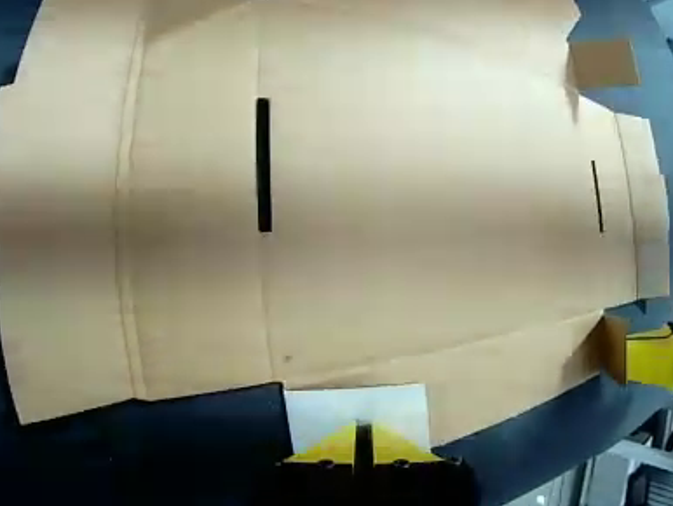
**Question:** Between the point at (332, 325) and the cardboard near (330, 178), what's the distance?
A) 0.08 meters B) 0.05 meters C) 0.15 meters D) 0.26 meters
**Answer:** B)

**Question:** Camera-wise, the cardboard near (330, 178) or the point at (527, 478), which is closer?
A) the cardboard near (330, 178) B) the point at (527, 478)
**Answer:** A)

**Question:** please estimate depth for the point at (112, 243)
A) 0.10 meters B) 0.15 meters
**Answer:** A)

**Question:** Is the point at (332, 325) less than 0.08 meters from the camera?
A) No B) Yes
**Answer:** A)

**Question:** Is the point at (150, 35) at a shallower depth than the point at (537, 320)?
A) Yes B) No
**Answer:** A)

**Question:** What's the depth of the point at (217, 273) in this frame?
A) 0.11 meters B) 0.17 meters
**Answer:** A)

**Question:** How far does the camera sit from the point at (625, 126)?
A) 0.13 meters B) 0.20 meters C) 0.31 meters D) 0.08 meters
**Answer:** B)

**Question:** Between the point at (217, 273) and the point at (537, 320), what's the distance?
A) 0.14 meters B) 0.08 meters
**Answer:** A)

